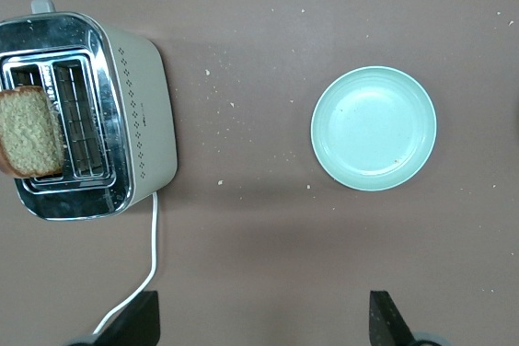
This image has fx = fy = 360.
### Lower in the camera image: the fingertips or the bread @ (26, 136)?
the fingertips

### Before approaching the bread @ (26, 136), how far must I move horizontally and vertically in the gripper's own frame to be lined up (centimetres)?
29.2 cm left, then 7.1 cm up

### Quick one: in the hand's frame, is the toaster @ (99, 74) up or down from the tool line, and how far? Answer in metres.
0.143 m up

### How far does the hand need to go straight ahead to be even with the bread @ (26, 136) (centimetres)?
25.0 cm

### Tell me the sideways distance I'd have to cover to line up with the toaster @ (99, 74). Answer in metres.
0.209 m left

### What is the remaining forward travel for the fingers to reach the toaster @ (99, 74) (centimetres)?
26.0 cm

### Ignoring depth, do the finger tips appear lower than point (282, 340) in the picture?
no

